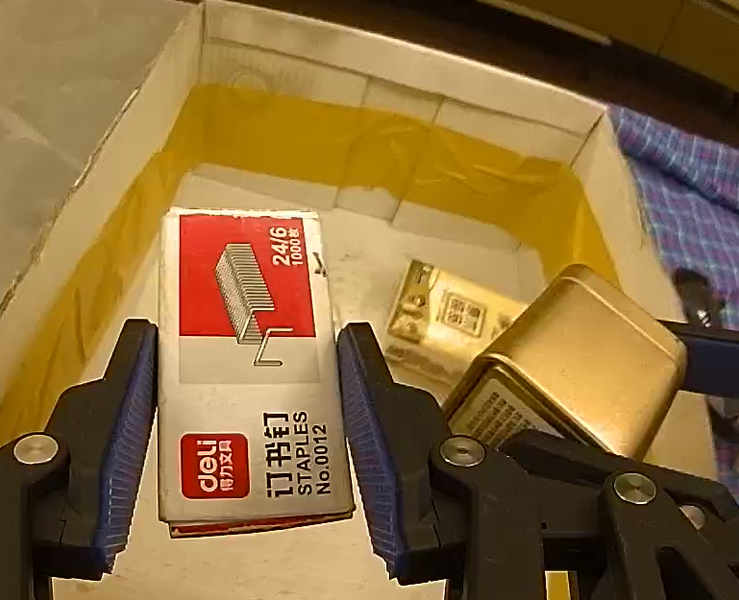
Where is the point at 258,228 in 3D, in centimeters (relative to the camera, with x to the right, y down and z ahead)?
(-2.3, -1.5, 12.3)

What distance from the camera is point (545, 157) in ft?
1.07

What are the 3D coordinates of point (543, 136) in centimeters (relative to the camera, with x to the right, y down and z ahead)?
(10.0, -8.6, 31.5)

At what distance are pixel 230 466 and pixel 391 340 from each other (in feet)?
0.68

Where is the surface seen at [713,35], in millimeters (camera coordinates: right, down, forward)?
(1016, -662, 1357)

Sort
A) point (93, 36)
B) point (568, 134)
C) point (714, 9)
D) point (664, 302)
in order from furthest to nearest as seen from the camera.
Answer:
point (714, 9) > point (93, 36) > point (568, 134) > point (664, 302)

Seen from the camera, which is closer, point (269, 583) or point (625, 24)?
point (269, 583)

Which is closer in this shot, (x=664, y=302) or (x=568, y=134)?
(x=664, y=302)

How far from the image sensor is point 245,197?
35.2 cm

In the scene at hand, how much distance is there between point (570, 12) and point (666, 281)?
140.1 centimetres

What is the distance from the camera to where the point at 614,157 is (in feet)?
0.94

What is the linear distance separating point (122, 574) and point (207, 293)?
0.573 ft

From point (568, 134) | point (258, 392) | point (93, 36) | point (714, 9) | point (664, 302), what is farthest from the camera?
point (714, 9)

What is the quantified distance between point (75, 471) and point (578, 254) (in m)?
0.29

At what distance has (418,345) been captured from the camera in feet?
1.00

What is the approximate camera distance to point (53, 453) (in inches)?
2.87

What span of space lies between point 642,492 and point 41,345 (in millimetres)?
179

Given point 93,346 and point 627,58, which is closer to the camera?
point 93,346

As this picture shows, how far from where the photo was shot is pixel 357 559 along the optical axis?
256 mm

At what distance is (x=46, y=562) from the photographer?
2.51 inches

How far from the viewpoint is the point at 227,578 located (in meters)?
0.23

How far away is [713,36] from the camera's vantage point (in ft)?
4.46
